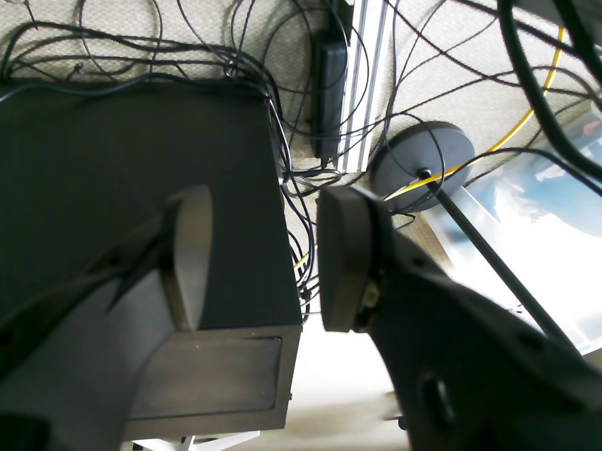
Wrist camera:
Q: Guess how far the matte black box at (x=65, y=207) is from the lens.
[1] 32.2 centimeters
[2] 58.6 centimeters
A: 1
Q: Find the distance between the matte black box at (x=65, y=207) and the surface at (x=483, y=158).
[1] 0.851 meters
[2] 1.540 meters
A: 1
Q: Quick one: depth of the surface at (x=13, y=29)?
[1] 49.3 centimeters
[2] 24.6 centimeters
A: 1
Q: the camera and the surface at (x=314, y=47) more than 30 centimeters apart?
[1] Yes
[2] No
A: 1
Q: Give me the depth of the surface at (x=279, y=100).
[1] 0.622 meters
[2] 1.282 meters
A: 1
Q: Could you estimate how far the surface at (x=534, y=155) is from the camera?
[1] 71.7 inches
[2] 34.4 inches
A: 2
